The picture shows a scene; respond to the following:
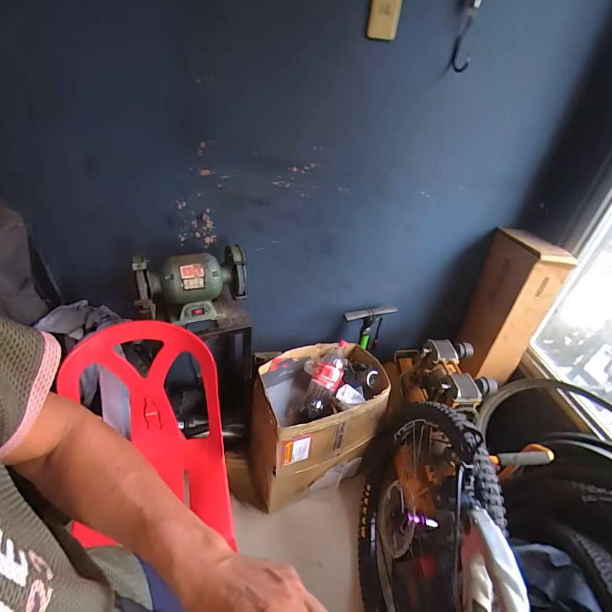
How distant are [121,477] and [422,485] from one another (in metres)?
1.10

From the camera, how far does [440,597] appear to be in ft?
3.35

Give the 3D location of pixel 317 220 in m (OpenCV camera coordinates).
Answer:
(0.037, -0.278, 1.166)

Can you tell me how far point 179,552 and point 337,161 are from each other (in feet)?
3.25

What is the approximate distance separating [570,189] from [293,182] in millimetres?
882

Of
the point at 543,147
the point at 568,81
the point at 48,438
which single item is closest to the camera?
the point at 48,438

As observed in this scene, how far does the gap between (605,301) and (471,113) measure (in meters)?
1.36

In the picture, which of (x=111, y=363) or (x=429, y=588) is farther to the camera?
(x=429, y=588)

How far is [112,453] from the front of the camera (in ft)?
1.22

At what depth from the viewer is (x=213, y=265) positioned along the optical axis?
1008 millimetres

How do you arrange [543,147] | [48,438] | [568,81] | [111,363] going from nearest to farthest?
[48,438] → [111,363] → [568,81] → [543,147]

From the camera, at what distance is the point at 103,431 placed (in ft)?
1.27

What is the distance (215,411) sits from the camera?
107.0 centimetres

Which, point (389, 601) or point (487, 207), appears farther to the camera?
point (487, 207)

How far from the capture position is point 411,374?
4.578ft

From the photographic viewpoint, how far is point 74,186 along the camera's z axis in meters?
1.04

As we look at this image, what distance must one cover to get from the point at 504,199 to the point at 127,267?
1326mm

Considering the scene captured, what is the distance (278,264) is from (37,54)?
774 mm

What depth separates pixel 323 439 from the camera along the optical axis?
1152 mm

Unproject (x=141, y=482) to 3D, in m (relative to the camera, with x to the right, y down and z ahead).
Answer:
(-0.167, 0.179, 0.361)

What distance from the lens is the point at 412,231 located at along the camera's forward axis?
4.271 ft

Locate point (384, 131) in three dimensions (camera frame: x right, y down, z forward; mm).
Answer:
(225, -503, 1026)

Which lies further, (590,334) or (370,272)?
(590,334)
